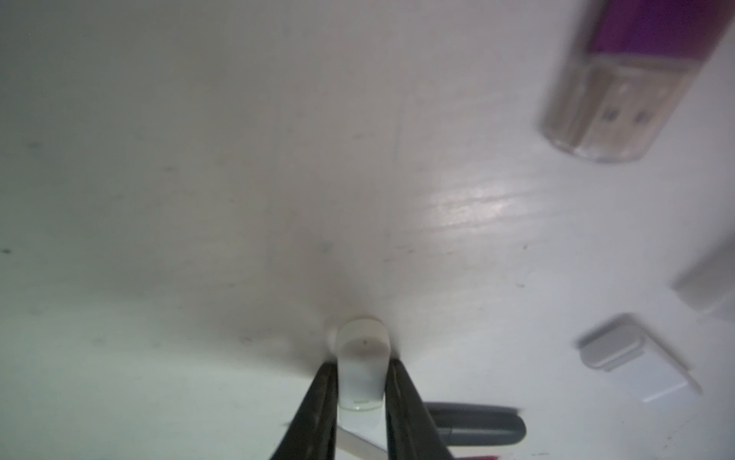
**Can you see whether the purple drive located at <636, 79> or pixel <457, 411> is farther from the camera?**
I think pixel <457, 411>.

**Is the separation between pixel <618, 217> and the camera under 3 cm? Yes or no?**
No.

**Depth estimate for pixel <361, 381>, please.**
Its depth is about 9 cm.

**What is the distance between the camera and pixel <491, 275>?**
It's 7 cm away.

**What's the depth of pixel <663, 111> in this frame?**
4 cm, roughly.

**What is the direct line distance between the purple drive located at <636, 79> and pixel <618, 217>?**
Roughly 3 cm in a straight line.

